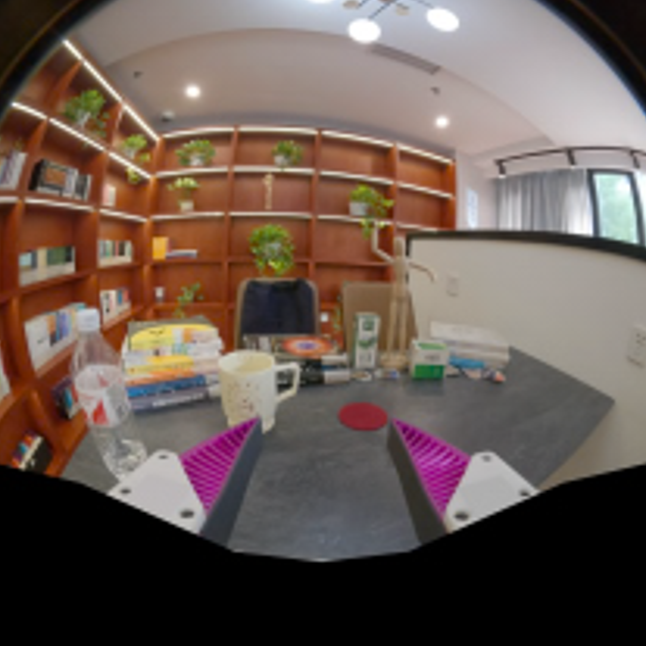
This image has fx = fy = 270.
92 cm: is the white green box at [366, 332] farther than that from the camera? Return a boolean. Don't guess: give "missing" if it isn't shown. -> False
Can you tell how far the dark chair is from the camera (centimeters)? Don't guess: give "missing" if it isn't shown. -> About 118.7 cm
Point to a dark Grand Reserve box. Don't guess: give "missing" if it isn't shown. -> missing
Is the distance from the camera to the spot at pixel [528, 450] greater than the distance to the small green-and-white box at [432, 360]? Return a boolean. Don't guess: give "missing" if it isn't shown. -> False
